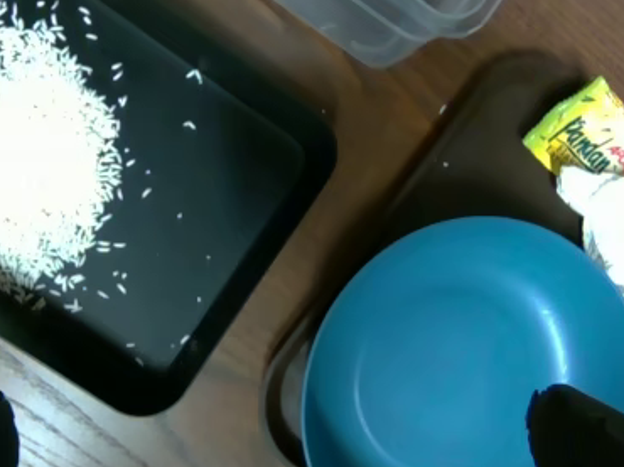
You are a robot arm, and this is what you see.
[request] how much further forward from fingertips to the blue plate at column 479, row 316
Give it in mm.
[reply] 210 millimetres
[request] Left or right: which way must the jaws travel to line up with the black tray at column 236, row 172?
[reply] left
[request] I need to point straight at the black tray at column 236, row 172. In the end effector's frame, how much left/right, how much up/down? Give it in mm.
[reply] 19 millimetres left, then 44 millimetres down
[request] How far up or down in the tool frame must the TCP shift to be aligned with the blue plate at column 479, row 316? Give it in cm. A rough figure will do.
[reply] 13 centimetres down
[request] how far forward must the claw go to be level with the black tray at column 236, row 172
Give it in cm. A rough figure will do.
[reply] 23 centimetres
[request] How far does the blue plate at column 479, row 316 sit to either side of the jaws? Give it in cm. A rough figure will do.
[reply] 13 centimetres right
